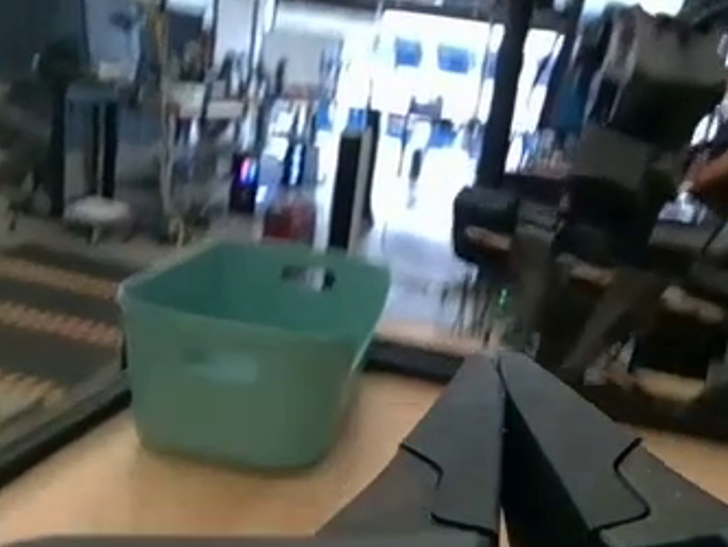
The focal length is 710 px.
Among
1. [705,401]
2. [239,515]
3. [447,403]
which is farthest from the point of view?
[705,401]

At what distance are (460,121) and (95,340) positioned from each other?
254.4 centimetres

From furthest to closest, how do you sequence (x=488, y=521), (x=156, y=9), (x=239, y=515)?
(x=156, y=9) → (x=239, y=515) → (x=488, y=521)

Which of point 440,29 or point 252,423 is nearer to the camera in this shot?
point 252,423

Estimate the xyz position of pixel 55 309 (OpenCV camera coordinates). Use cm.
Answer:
(-138.1, 16.4, 332.0)

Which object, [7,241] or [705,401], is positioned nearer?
[705,401]

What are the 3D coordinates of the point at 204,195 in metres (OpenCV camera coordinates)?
(-1.071, -0.527, 4.940)

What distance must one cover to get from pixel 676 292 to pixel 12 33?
4.809 metres

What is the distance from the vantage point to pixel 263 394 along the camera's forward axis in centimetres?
51.9

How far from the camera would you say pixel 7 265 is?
3.847 metres

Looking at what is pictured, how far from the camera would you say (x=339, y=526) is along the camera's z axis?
2.37 inches

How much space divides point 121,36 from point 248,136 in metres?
0.967

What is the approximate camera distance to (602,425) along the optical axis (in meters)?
0.077

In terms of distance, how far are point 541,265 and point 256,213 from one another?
4.565m

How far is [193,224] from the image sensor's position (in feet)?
16.078

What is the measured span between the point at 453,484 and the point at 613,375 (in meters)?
0.753

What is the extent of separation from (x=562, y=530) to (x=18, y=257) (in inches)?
171.70

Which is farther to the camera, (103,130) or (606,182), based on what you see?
(103,130)

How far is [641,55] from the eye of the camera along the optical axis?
1.326 feet

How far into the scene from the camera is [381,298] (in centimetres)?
74.5

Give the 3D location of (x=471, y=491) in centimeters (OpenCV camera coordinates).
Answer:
(1.0, 2.0, 6.5)

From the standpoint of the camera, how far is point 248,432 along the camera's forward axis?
1.750 feet

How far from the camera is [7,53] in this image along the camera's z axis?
14.503ft
